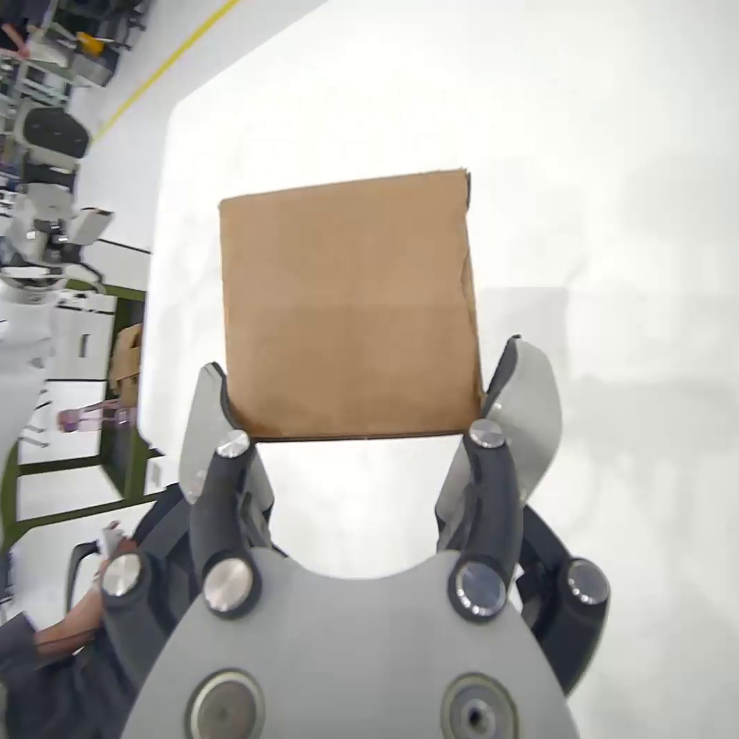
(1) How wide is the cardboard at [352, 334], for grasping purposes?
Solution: Approximately 3.1 in.
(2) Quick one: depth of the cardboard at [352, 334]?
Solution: About 4.1 in from the camera.
